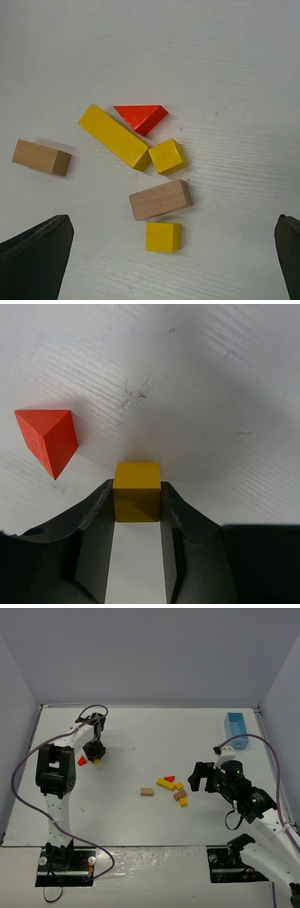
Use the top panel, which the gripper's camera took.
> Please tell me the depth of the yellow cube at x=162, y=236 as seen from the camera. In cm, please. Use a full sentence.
The range from the camera to the yellow cube at x=162, y=236 is 29.4 cm.
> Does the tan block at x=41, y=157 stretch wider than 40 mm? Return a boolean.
false
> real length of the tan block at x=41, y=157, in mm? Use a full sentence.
The longest visible dimension of the tan block at x=41, y=157 is 56 mm.
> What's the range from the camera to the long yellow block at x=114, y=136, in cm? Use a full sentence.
The range from the camera to the long yellow block at x=114, y=136 is 31.7 cm.
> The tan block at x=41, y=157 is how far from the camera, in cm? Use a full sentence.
The tan block at x=41, y=157 lies at roughly 33.7 cm from the camera.
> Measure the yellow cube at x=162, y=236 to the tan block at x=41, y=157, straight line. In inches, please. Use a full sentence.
Taking depth into account, the yellow cube at x=162, y=236 and the tan block at x=41, y=157 are 5.7 in apart.
